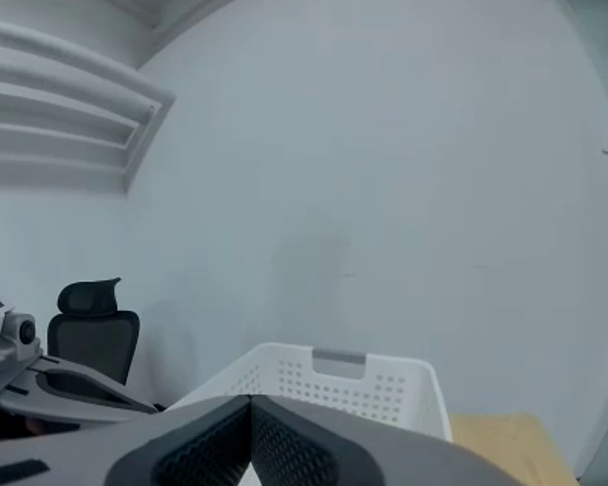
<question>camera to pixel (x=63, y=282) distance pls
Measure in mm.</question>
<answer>The depth is 805 mm.</answer>
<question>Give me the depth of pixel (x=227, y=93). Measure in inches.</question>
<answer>Around 36.5 in.</answer>
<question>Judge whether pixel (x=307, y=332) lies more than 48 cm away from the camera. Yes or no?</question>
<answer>Yes</answer>
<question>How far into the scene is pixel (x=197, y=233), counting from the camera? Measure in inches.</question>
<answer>It's 39.0 in away.</answer>
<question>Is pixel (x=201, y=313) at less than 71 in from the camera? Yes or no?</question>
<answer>Yes</answer>
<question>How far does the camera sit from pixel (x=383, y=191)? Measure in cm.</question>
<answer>That's 74.7 cm.</answer>
